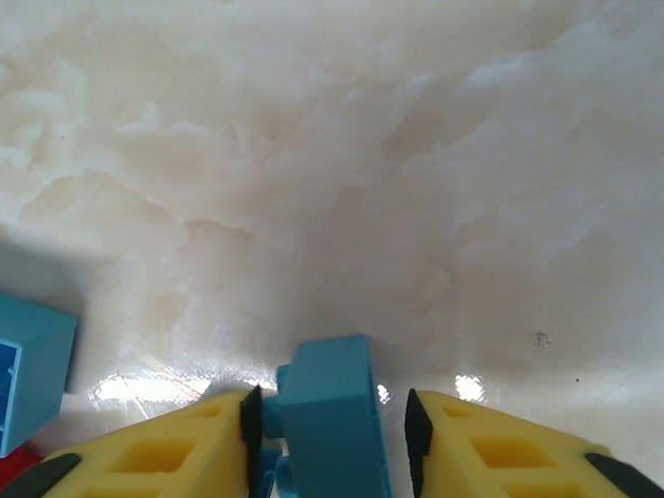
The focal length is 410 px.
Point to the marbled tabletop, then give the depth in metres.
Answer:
(436, 156), 0.104 metres

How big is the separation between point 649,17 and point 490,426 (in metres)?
0.099

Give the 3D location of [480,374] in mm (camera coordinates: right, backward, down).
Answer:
(41, -113, 35)

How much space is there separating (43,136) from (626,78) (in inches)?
5.84

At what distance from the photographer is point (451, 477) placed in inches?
2.44

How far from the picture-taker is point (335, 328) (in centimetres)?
11.4

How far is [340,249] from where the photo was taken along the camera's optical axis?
0.110 metres

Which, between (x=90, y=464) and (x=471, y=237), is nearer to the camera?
(x=90, y=464)

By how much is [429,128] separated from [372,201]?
23 mm

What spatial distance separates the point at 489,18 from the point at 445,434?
0.093m

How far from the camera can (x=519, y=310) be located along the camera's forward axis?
0.110 m

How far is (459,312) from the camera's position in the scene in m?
0.111

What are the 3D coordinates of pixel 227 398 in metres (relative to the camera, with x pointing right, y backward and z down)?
(-0.021, -0.084, 0.031)

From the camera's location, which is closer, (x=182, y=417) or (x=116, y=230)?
(x=182, y=417)

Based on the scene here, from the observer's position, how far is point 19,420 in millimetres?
101

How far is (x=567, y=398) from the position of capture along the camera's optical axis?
0.370 feet

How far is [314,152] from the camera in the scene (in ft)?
0.348

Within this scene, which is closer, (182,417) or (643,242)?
(182,417)
